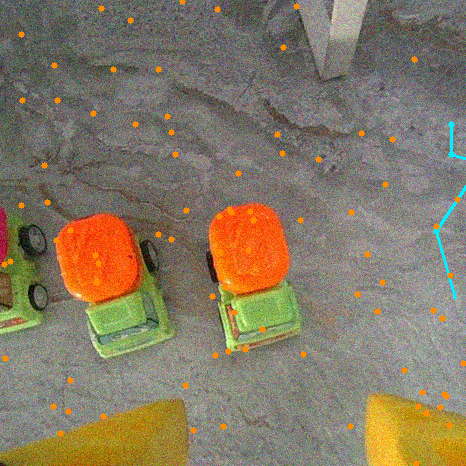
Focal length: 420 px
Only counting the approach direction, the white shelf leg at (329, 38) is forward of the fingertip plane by 0.10 metres.
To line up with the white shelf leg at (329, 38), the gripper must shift right.
